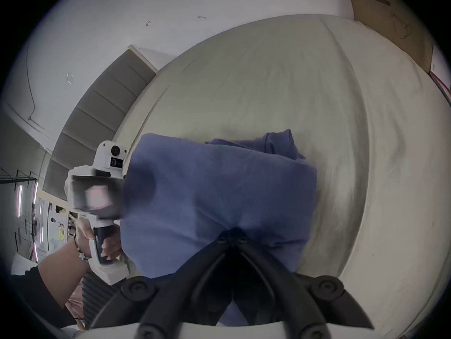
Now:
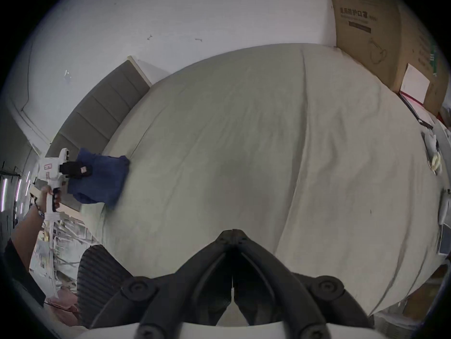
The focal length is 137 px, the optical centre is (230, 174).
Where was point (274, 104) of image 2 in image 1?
[307, 65]
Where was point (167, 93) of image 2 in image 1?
[171, 74]
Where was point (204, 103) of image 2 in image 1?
[213, 73]
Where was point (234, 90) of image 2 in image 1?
[250, 55]
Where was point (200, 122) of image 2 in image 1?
[208, 94]
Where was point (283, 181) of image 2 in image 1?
[344, 176]
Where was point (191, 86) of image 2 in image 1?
[198, 61]
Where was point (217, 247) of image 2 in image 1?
on the gripper
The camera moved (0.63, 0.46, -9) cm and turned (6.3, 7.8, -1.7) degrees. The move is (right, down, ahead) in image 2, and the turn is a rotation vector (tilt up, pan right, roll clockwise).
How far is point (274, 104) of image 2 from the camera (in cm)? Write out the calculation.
Same point in image 1: (307, 65)
Lens distortion: too large to triangulate
Depth by eye ≈ 27.5 cm
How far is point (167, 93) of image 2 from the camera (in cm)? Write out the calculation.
Same point in image 1: (171, 74)
Lens distortion: too large to triangulate
Depth by eye ≈ 55.9 cm
